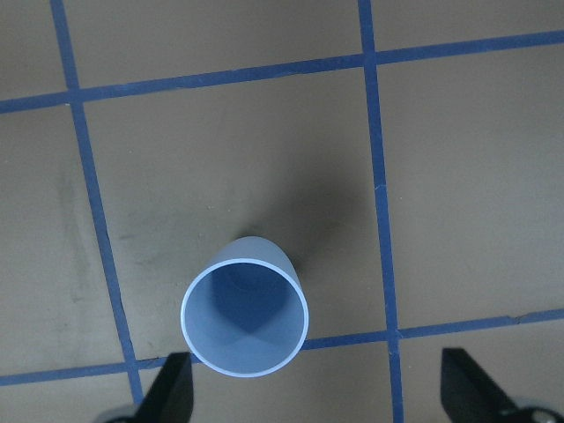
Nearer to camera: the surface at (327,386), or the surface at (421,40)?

the surface at (421,40)

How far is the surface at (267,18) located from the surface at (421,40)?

approximately 122 millimeters

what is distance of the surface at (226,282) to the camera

approximately 348 millimeters

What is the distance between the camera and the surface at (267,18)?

approximately 314 millimeters

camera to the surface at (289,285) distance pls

approximately 327 millimeters

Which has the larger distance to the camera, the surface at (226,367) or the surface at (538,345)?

the surface at (538,345)

